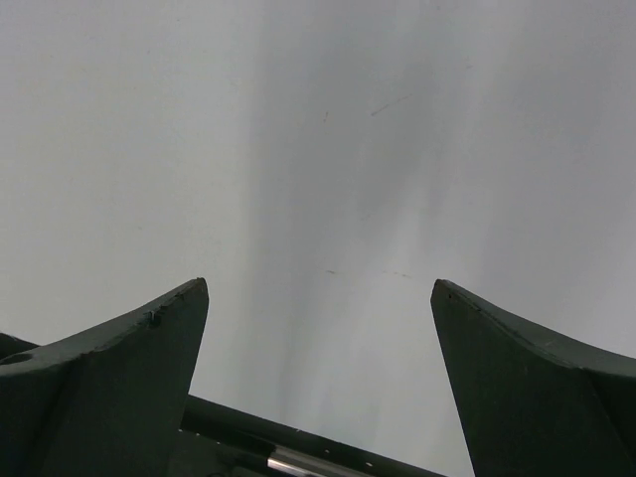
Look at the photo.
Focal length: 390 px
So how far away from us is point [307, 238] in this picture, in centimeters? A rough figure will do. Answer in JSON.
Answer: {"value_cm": 34}
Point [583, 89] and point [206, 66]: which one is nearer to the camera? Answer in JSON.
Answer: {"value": "point [583, 89]"}
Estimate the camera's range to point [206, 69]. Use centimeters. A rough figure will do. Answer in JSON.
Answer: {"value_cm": 34}
